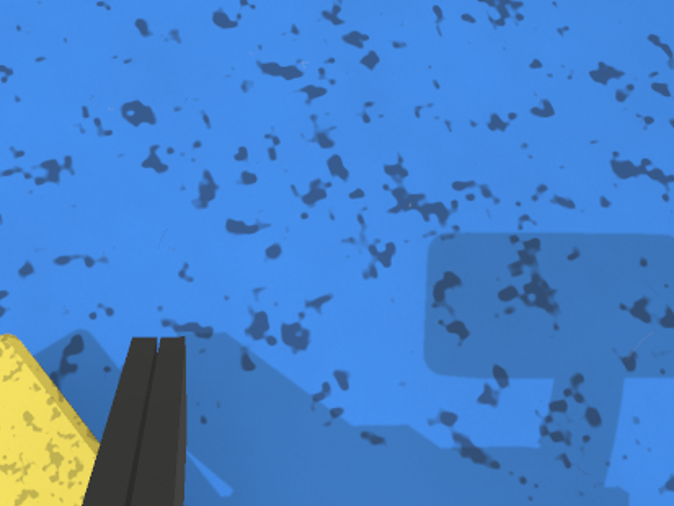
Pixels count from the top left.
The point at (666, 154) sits 229 mm from the camera.
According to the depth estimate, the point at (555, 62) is 233 mm from the camera.
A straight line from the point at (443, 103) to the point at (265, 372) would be 97 mm long.
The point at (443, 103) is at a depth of 219 mm.
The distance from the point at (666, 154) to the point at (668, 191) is 12 mm.
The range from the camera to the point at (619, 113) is 231 mm.
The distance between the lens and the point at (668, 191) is 225 mm.
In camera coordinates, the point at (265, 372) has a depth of 179 mm.
